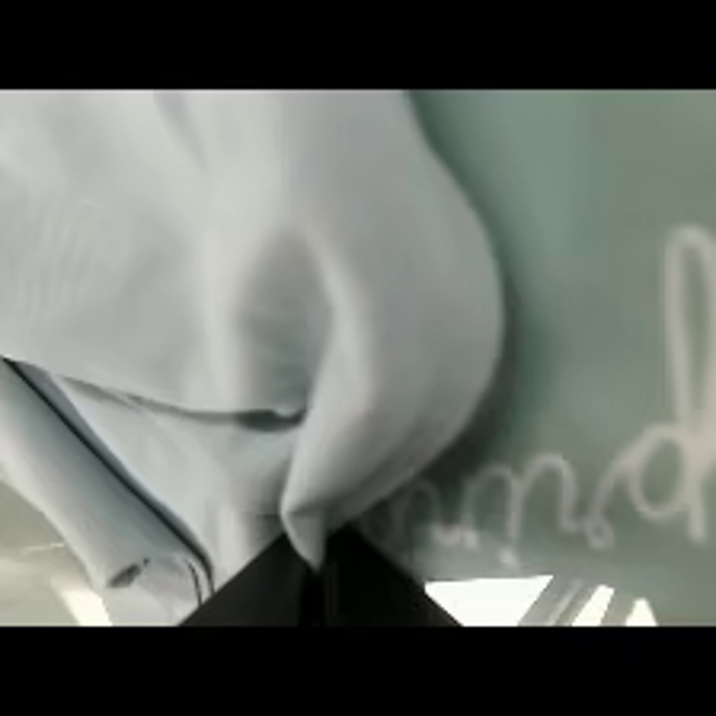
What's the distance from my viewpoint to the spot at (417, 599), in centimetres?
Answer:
14.1 cm.
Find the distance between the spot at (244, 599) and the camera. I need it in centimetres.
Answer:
14.1 cm.
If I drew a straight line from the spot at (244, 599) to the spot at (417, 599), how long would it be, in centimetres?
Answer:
3.3 cm.
